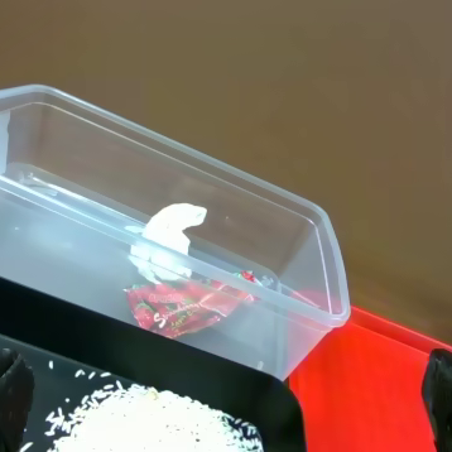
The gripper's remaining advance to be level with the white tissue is 274mm.
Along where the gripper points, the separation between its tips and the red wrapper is 153mm.
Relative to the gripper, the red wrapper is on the left.
